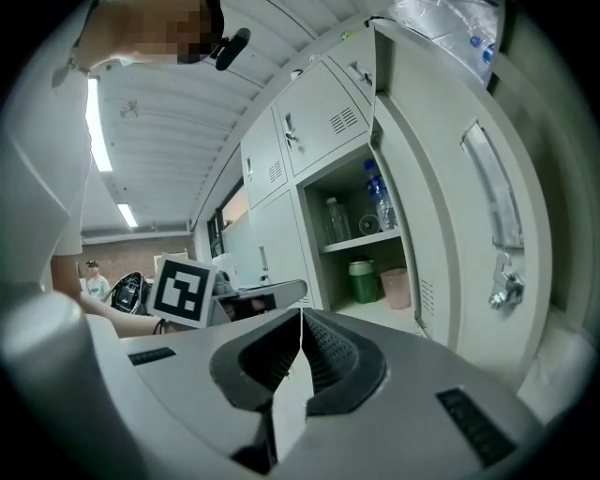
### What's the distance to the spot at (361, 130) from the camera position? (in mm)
282

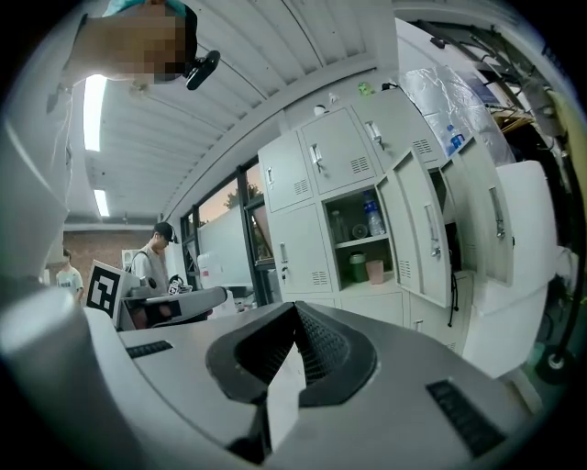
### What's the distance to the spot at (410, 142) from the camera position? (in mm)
416

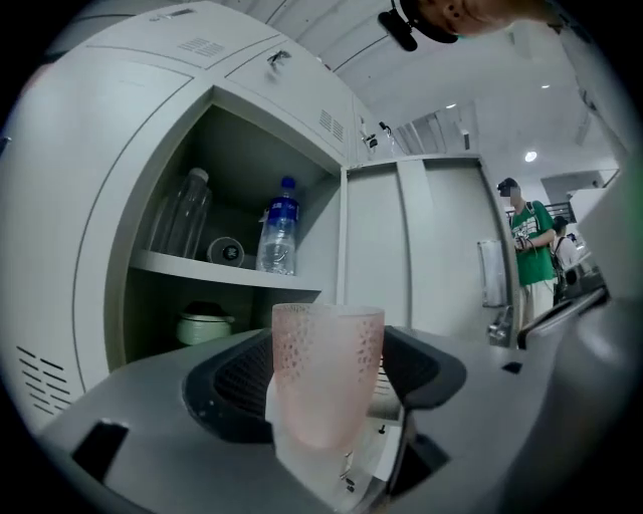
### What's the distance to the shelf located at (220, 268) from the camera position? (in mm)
156

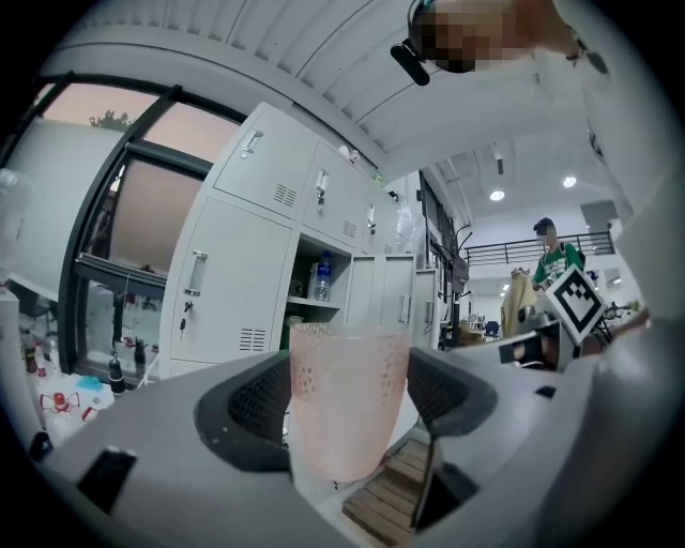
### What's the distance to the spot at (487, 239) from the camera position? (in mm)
4851

